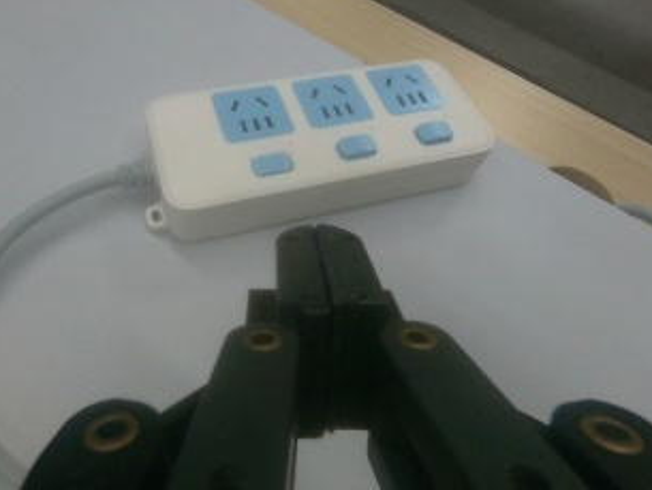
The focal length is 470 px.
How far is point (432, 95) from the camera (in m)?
0.25
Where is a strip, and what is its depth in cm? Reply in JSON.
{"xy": [317, 142], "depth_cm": 22.2}
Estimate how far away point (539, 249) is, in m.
0.24
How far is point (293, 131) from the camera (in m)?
0.22
